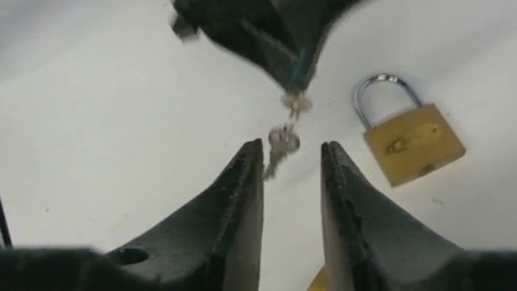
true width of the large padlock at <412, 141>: 7 cm
